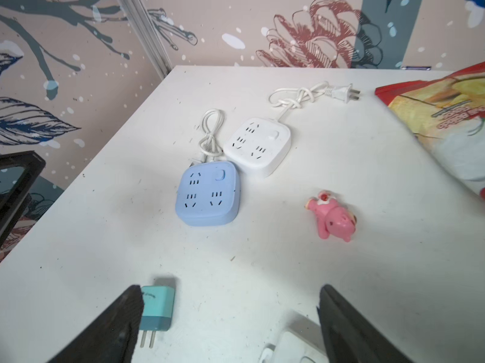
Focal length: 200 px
From the camera, which is not to the left of the other, the white socket block at (256, 148) or the teal plug at (157, 295)? Answer: the white socket block
Looking from the camera, where would a wedge on the teal plug at (157, 295) stop it from drifting sideways into the white socket block at (256, 148), left or right? Answer: right
If this image were split down the middle into two tiles, which tile would hold the part of the chips bag at (460, 111), right or left? Answer: right
After rotating the image 180 degrees, would the teal plug at (157, 295) be shown higher than the white socket block at (256, 148)? Answer: yes
